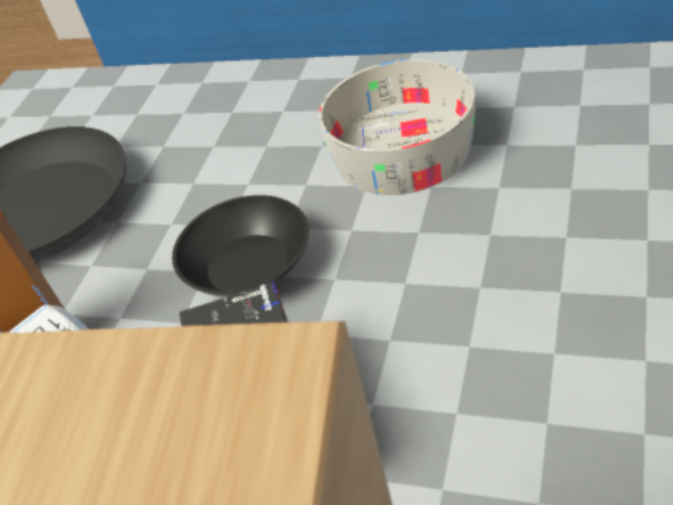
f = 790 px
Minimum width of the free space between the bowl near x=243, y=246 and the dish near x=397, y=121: 46mm
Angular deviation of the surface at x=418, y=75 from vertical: 3 deg
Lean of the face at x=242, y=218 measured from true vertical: 41 deg
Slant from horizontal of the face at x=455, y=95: 84 deg
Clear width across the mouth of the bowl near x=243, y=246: 82mm
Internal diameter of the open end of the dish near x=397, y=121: 98mm
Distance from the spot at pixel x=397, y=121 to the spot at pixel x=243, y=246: 149mm
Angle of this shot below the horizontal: 42 deg
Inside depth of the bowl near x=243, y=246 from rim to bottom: 19mm
